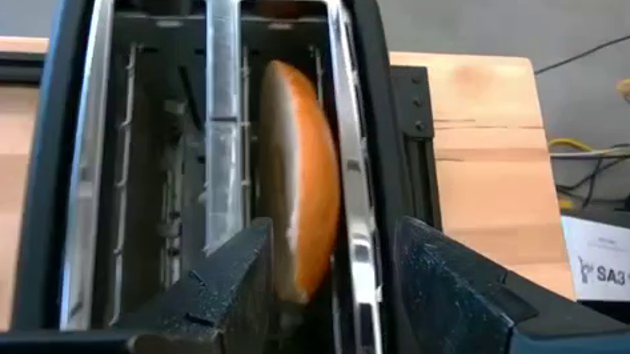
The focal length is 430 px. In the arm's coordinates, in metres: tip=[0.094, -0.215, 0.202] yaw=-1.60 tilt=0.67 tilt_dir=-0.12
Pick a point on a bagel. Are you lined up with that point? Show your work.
Bagel: at (304, 196)
Going straight down, the gripper lands at: (326, 260)
Gap right in the image ≈ -0.009 m
Gap up in the image ≈ 0.023 m
Image right, in the arm's axes = (cos(yaw), sin(yaw)) = (cos(-1.60), sin(-1.60)) = (-0.029, -1.000)
Image up, in the arm's axes = (-sin(yaw), cos(yaw)) = (1.000, -0.029)
Move = gap right * image right + gap up * image up = -0.009 * (-0.029, -1.000) + 0.023 * (1.000, -0.029) = (0.023, 0.008) m
New position = tip + move = (0.094, -0.215) + (0.023, 0.008) = (0.117, -0.207) m
Distance to move = sqrt(0.023^2 + 0.008^2) = 0.024 m
Lined up (within 0.02 m)? 0.024 >= 0.02, so no
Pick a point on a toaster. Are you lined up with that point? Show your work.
Toaster: at (212, 129)
Going straight down, the gripper lands at: (326, 260)
Gap right in the image ≈ -0.044 m
Gap up in the image ≈ 0.050 m
Image right, in the arm's axes = (cos(yaw), sin(yaw)) = (cos(-1.60), sin(-1.60)) = (-0.029, -1.000)
Image up, in the arm's axes = (-sin(yaw), cos(yaw)) = (1.000, -0.029)
Move = gap right * image right + gap up * image up = -0.044 * (-0.029, -1.000) + 0.050 * (1.000, -0.029) = (0.051, 0.043) m
New position = tip + move = (0.094, -0.215) + (0.051, 0.043) = (0.145, -0.172) m
Distance to move = sqrt(0.051^2 + 0.043^2) = 0.067 m
Lined up (within 0.02 m)? 0.067 >= 0.02, so no
